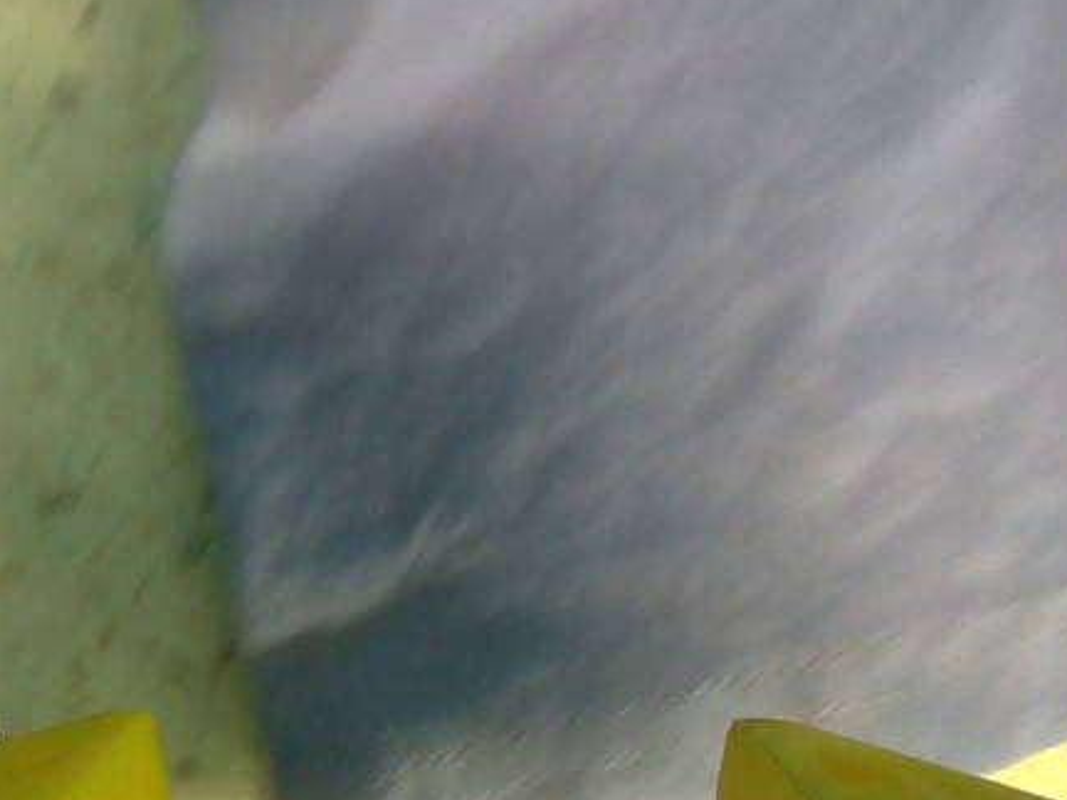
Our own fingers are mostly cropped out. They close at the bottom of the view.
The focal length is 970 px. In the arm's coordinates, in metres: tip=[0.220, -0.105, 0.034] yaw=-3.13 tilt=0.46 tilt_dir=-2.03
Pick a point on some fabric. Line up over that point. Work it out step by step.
Fabric: pixel (692, 235)
Going straight down, the gripper lands at: (404, 695)
Gap right in the picture: about 0.034 m
Gap up in the picture: about 0.054 m
Picture right, in the arm's axes = (cos(yaw), sin(yaw)) = (cos(-3.13), sin(-3.13)) = (-1.000, -0.012)
Picture up, in the arm's axes = (-sin(yaw), cos(yaw)) = (0.012, -1.000)
Move = gap right * picture right + gap up * picture up = 0.034 * (-1.000, -0.012) + 0.054 * (0.012, -1.000) = (-0.033, -0.054) m
Goal = tip + move = (0.220, -0.105) + (-0.033, -0.054) = (0.187, -0.159) m
Distance to move = sqrt((-0.033)^2 + (-0.054)^2) = 0.063 m
Already lined up (within 0.02 m)? 0.063 >= 0.02, so no
